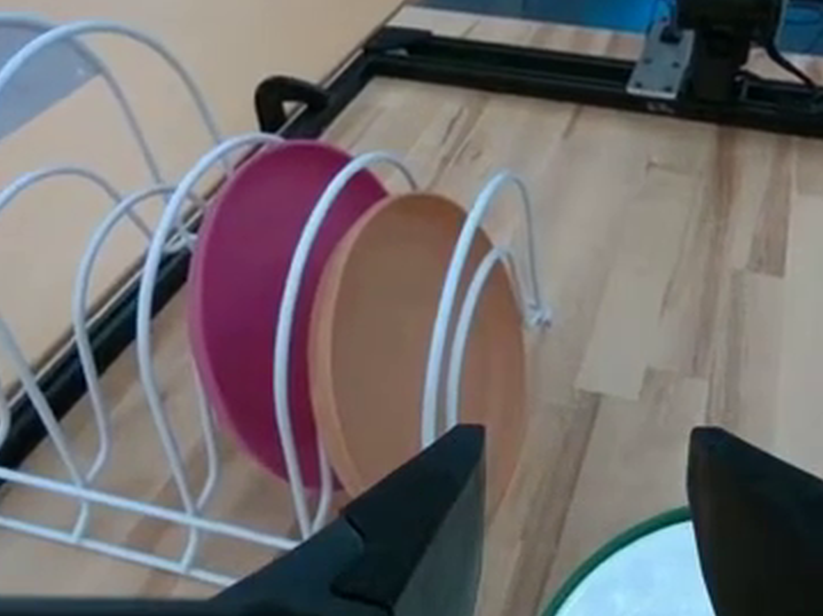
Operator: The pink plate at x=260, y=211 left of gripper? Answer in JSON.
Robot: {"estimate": true}
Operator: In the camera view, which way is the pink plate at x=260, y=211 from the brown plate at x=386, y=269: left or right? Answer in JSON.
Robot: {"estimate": "left"}
